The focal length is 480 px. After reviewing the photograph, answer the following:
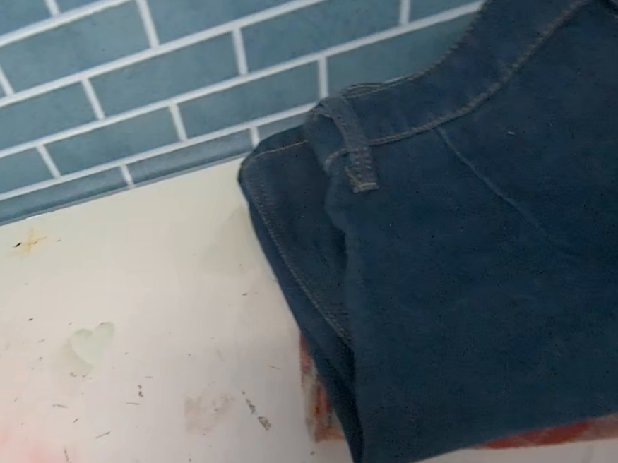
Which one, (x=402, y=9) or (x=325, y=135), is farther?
(x=402, y=9)

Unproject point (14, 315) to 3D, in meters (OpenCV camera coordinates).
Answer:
(-0.228, 0.059, 0.327)

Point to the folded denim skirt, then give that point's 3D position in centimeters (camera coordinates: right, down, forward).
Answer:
(561, 231), at (10.2, 0.2, 23.8)

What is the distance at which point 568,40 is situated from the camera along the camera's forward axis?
0.29 metres

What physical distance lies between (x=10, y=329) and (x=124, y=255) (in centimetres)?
10.5

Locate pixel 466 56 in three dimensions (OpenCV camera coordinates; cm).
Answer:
(8.1, -8.8, 31.3)

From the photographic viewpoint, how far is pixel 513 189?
257mm

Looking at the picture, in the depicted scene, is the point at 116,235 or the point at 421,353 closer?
the point at 421,353

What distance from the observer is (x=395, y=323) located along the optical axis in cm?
21.8

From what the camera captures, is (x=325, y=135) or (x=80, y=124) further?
(x=80, y=124)

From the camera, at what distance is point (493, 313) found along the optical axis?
216 mm

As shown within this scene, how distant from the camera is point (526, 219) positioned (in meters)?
0.24

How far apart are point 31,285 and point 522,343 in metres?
0.33

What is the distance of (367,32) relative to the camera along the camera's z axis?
42.4 centimetres

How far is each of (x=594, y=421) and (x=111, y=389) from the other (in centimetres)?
25.0

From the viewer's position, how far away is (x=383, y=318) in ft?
0.72

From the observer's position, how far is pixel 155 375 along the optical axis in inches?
11.23

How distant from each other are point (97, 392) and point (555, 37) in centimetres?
31.1
